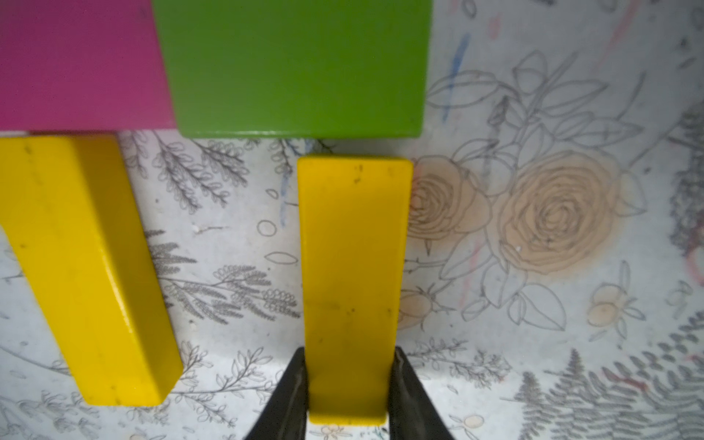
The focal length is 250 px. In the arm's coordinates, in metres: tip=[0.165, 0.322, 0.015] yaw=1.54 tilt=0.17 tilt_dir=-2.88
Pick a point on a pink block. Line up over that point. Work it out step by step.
Pink block: pixel (81, 68)
Going straight down, the gripper lands at: (350, 360)
Error right in the image ≈ -0.063 m
Error up in the image ≈ 0.090 m
Image right, in the arm's axes = (cos(yaw), sin(yaw)) = (cos(1.54), sin(1.54)) = (0.031, 1.000)
Image up, in the arm's axes = (-sin(yaw), cos(yaw)) = (-1.000, 0.031)
Move = error right * image right + error up * image up = -0.063 * (0.031, 1.000) + 0.090 * (-1.000, 0.031) = (-0.092, -0.060) m
Target = tip + move = (0.165, 0.322) + (-0.092, -0.060) = (0.073, 0.262) m
Distance to move = sqrt((-0.092)^2 + (-0.060)^2) = 0.110 m
Already lined up (within 0.02 m)? 0.110 >= 0.02, so no
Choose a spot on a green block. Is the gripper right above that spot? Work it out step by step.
Green block: pixel (277, 68)
Going straight down, the gripper lands at: (350, 360)
Error right in the image ≈ -0.018 m
Error up in the image ≈ 0.090 m
Image right, in the arm's axes = (cos(yaw), sin(yaw)) = (cos(1.54), sin(1.54)) = (0.031, 1.000)
Image up, in the arm's axes = (-sin(yaw), cos(yaw)) = (-1.000, 0.031)
Move = error right * image right + error up * image up = -0.018 * (0.031, 1.000) + 0.090 * (-1.000, 0.031) = (-0.091, -0.015) m
Target = tip + move = (0.165, 0.322) + (-0.091, -0.015) = (0.074, 0.307) m
Distance to move = sqrt((-0.091)^2 + (-0.015)^2) = 0.092 m
Lined up (within 0.02 m)? 0.092 >= 0.02, so no
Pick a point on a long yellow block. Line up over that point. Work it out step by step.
Long yellow block: pixel (69, 217)
Going straight down, the gripper lands at: (350, 360)
Error right in the image ≈ -0.081 m
Error up in the image ≈ 0.056 m
Image right, in the arm's axes = (cos(yaw), sin(yaw)) = (cos(1.54), sin(1.54)) = (0.031, 1.000)
Image up, in the arm's axes = (-sin(yaw), cos(yaw)) = (-1.000, 0.031)
Move = error right * image right + error up * image up = -0.081 * (0.031, 1.000) + 0.056 * (-1.000, 0.031) = (-0.059, -0.079) m
Target = tip + move = (0.165, 0.322) + (-0.059, -0.079) = (0.106, 0.243) m
Distance to move = sqrt((-0.059)^2 + (-0.079)^2) = 0.099 m
Already lined up (within 0.02 m)? 0.099 >= 0.02, so no
